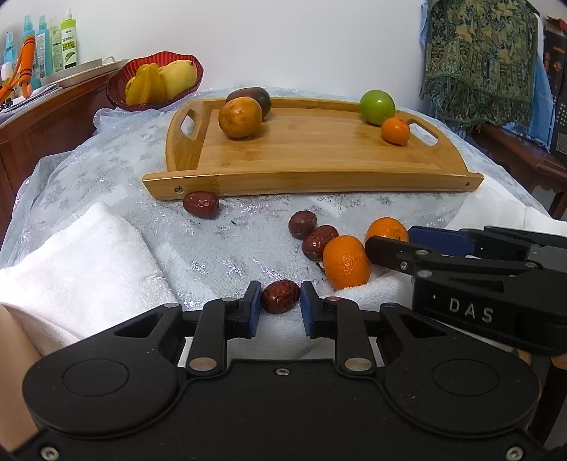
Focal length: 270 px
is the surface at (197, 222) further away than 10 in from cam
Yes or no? no
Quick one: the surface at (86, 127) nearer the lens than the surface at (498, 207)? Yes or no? no
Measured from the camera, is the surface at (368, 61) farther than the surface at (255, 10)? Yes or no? yes
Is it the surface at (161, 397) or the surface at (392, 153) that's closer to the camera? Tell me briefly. The surface at (161, 397), by the look of it.
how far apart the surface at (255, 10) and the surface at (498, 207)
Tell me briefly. Approximately 29.0 in.
